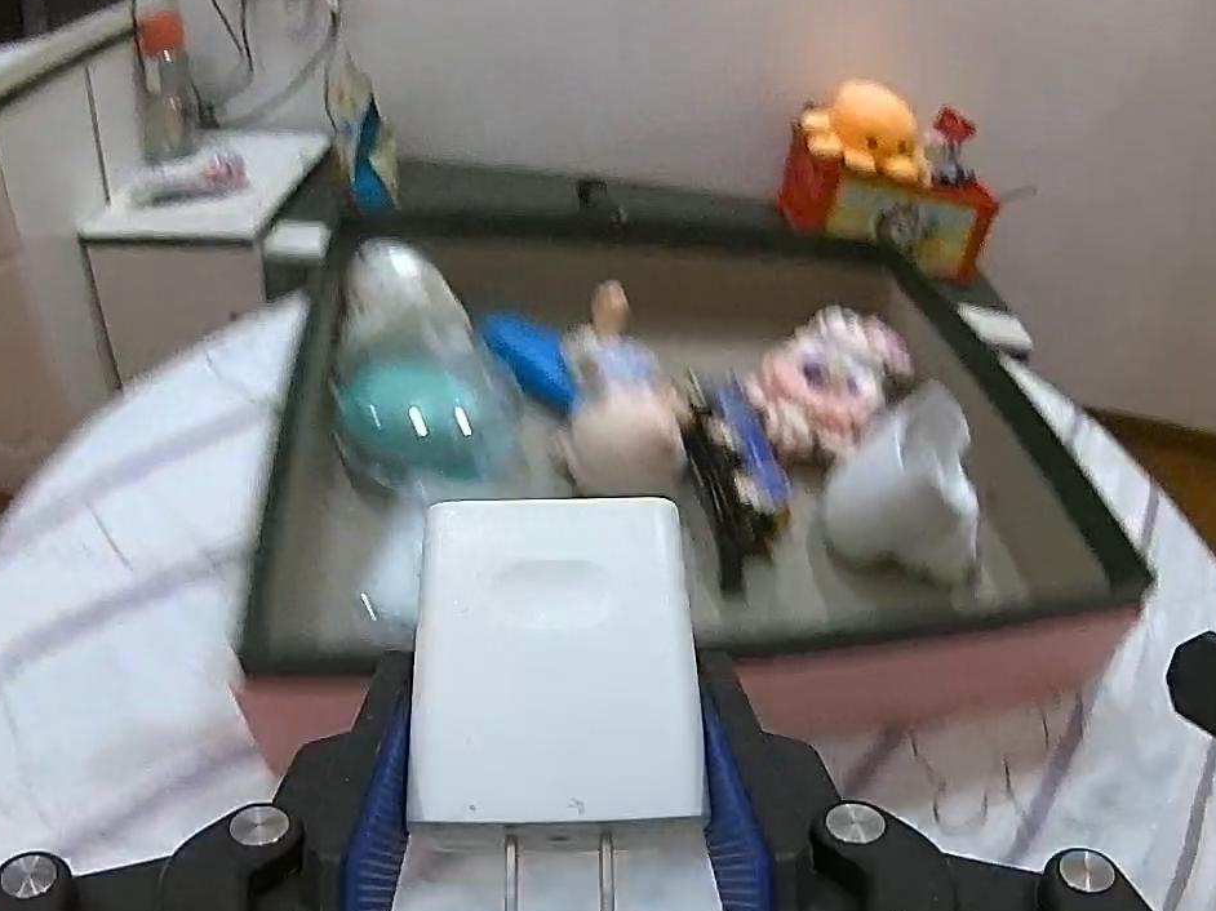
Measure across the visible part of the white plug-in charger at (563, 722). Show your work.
True size ≈ 3.9 cm
Endpoints: (411, 726), (701, 719)
Size in the image = √((701 - 411)² + (726 - 719)²) = 290 px
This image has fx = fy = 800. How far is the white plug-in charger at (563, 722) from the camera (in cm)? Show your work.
Distance = focal length · true size / size in the image = 800 · 3.9 / 290 = 10.8 cm
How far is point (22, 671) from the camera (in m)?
0.208
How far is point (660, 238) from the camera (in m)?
0.361
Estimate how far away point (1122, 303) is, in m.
1.402
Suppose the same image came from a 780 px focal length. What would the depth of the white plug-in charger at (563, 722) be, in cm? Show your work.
Distance = focal length · true size / size in the image = 780 · 3.9 / 290 = 10.5 cm
